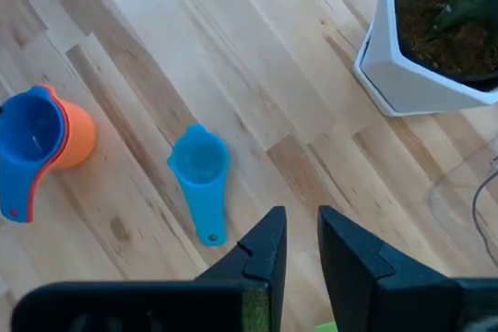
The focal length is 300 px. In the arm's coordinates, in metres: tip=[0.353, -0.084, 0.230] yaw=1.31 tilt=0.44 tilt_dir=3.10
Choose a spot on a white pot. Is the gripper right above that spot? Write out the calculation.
White pot: at (436, 77)
Where the gripper would land: (307, 197)
Offset right in the picture ≈ 0.091 m
Offset up in the picture ≈ 0.087 m
Picture right, in the arm's axes = (cos(yaw), sin(yaw)) = (cos(1.31), sin(1.31)) = (0.258, 0.966)
Picture up, in the arm's axes = (-sin(yaw), cos(yaw)) = (-0.966, 0.258)
Move = offset right × picture right + offset up × picture up = 0.091 × (0.258, 0.966) + 0.087 × (-0.966, 0.258) = (-0.061, 0.110) m
Goal = tip + move = (0.353, -0.084) + (-0.061, 0.110) = (0.292, 0.026) m
Distance to move = √((-0.061)² + 0.110²) = 0.126 m
Lined up (within 0.02 m)? 0.126 ≥ 0.02, so no
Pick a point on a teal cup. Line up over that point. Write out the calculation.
Teal cup: at (198, 166)
Where the gripper would land: (307, 197)
Offset right in the picture ≈ -0.122 m
Offset up in the picture ≈ 0.036 m
Picture right, in the arm's axes = (cos(yaw), sin(yaw)) = (cos(1.31), sin(1.31)) = (0.258, 0.966)
Picture up, in the arm's axes = (-sin(yaw), cos(yaw)) = (-0.966, 0.258)
Move = offset right × picture right + offset up × picture up = -0.122 × (0.258, 0.966) + 0.036 × (-0.966, 0.258) = (-0.066, -0.109) m
Goal = tip + move = (0.353, -0.084) + (-0.066, -0.109) = (0.287, -0.193) m
Distance to move = √((-0.066)² + (-0.109)²) = 0.127 m
Already lined up (within 0.02 m)? 0.127 ≥ 0.02, so no
